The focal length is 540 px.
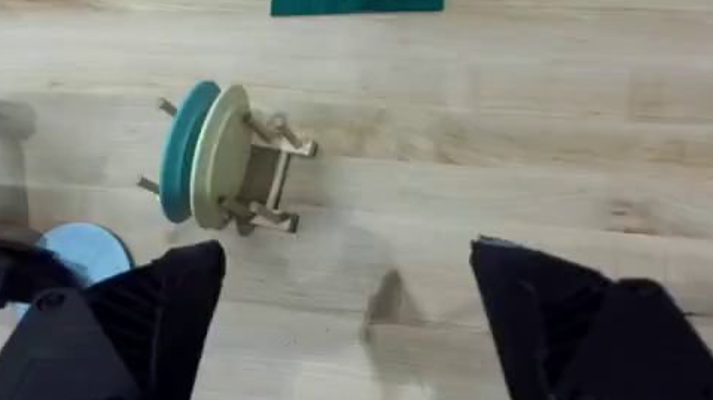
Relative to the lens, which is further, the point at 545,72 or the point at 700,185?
the point at 545,72

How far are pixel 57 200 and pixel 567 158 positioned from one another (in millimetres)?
466

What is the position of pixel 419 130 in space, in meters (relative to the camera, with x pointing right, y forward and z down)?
(0.054, 0.474, -0.060)

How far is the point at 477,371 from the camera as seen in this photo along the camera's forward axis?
1.391ft

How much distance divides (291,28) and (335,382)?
0.323m

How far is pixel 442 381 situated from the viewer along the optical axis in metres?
0.426

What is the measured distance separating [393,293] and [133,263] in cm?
23.7

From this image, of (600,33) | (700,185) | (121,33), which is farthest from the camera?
(121,33)

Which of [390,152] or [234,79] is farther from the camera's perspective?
[234,79]

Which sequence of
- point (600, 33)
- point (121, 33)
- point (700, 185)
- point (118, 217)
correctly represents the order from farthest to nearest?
point (121, 33) → point (118, 217) → point (600, 33) → point (700, 185)

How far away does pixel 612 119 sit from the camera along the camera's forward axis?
450 millimetres

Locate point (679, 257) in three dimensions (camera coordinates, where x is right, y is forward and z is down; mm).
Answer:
(246, 419, 44)

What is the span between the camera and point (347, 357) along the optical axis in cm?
44.2

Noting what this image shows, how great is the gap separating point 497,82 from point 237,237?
0.863ft

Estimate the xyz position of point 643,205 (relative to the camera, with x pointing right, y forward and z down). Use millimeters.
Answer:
(225, 432, 5)

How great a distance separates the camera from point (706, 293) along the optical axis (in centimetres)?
41.1

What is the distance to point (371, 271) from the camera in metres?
0.454

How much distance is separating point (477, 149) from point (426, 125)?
0.048 metres

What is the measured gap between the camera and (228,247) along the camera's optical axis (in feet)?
1.564

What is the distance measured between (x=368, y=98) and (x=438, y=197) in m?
0.109

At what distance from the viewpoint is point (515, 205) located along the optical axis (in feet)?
1.467

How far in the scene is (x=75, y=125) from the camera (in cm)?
53.1

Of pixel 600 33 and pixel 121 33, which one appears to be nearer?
pixel 600 33
